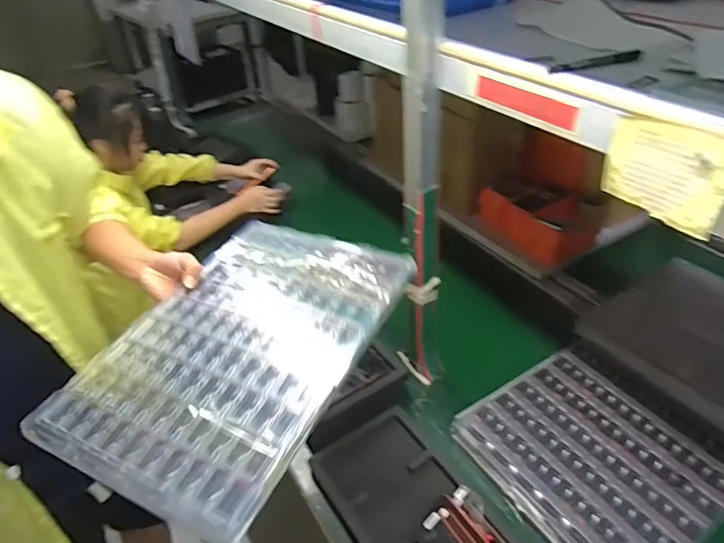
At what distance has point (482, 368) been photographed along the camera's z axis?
58.81 inches

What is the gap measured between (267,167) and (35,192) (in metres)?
1.172

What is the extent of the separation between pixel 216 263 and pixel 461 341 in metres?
0.891

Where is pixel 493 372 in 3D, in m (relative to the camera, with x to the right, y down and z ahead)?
(0.386, 0.297, 1.485)

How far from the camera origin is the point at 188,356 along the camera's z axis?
65.4 cm

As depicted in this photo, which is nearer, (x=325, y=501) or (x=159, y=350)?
(x=159, y=350)

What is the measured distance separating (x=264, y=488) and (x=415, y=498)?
519mm

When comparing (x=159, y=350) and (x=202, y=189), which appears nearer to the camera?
(x=159, y=350)

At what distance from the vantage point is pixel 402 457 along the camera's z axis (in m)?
1.007

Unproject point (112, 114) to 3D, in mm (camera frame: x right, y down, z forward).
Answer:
(-690, -433, 1444)

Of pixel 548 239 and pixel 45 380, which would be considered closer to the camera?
pixel 45 380

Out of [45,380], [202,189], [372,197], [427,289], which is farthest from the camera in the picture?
[202,189]

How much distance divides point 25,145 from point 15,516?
57.1 cm

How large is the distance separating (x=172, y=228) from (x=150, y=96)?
992 mm

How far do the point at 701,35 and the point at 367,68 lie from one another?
1.543m

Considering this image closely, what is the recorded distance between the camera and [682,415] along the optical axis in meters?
0.963

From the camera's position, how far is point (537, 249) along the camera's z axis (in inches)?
58.28

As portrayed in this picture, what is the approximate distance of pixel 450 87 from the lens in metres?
0.775

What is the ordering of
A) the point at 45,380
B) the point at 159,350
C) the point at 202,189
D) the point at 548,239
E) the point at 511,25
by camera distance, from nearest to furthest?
the point at 159,350 → the point at 45,380 → the point at 511,25 → the point at 548,239 → the point at 202,189

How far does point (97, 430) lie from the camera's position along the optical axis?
585 millimetres

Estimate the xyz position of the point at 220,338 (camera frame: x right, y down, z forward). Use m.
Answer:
(-0.185, 0.089, 0.674)

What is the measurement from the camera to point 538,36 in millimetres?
837

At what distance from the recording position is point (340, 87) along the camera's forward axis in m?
2.249
